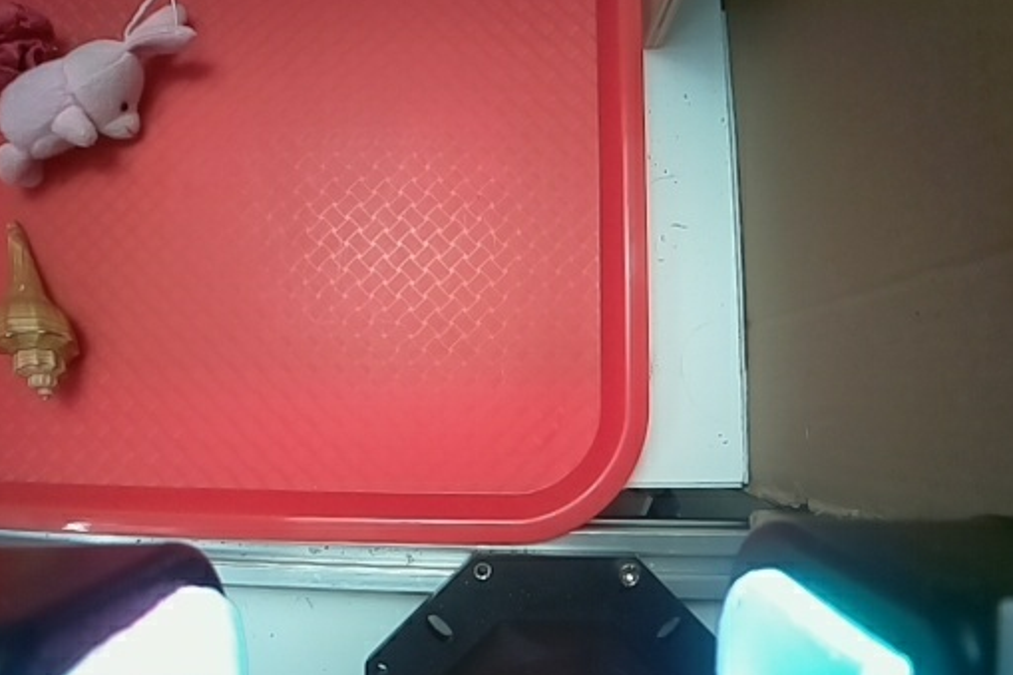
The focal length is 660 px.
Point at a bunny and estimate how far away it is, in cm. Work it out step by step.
Pixel: (68, 100)
Edges: (67, 54), (120, 138)
Span in pixels = √((120 - 67)² + (138 - 54)²) = 99 px
Physical span ≈ 4.0 cm
Distance = focal length × physical span / span in pixels = 660 × 4.0 / 99 = 26.7 cm
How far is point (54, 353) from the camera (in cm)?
27.7
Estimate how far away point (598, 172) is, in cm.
30.2
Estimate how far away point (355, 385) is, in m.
0.295
